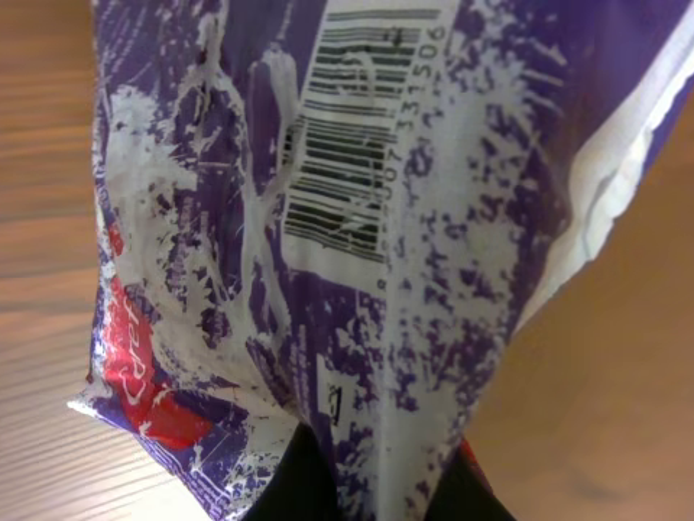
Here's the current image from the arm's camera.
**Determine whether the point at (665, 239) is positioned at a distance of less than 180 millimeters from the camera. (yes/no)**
No.

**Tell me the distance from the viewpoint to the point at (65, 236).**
218 millimeters.

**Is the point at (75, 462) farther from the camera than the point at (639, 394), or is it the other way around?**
The point at (639, 394).

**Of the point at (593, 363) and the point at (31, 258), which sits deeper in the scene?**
The point at (593, 363).

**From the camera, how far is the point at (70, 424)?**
225 millimeters.

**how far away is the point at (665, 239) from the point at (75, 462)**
373 millimeters.

